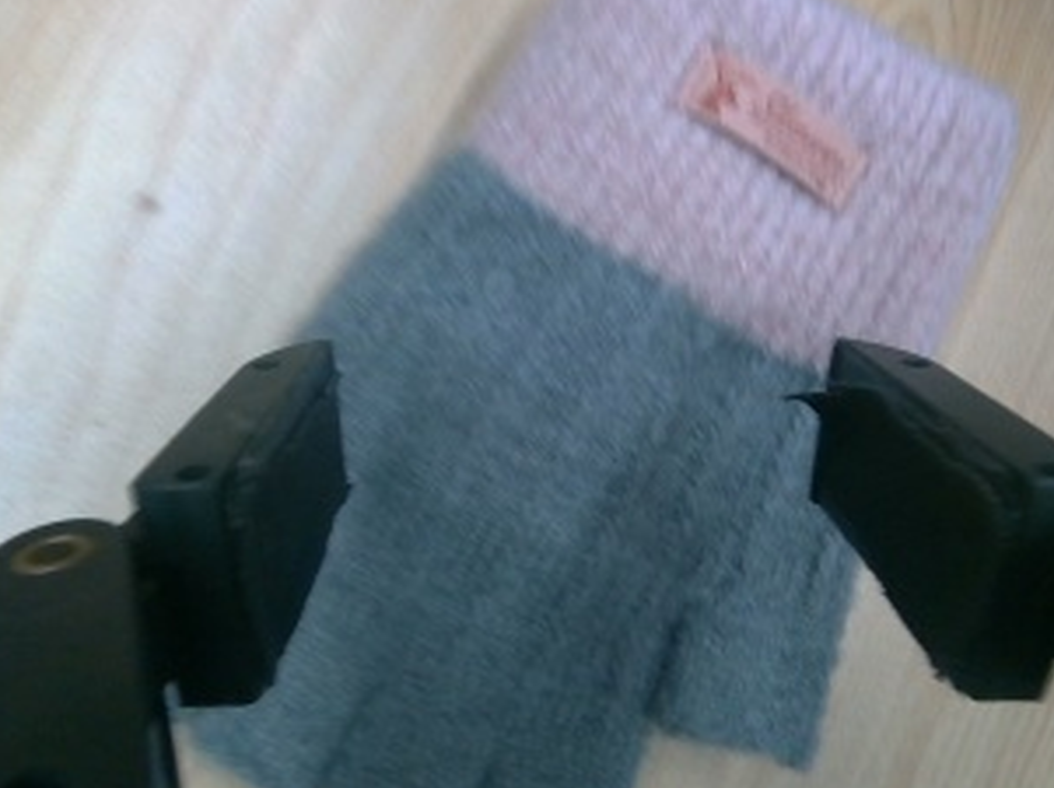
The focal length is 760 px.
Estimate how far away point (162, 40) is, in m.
0.14
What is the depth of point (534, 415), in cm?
14.0
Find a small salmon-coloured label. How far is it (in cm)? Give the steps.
Pixel: (747, 103)
Edge pixels: (695, 69), (857, 178)
Size in the image = sqrt((857 - 695)^2 + (178 - 69)^2) = 195 px
Actual size ≈ 4.0 cm
Distance = focal length * actual size / size in the image = 760 * 4.0 / 195 = 15.6 cm
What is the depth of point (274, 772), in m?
0.13
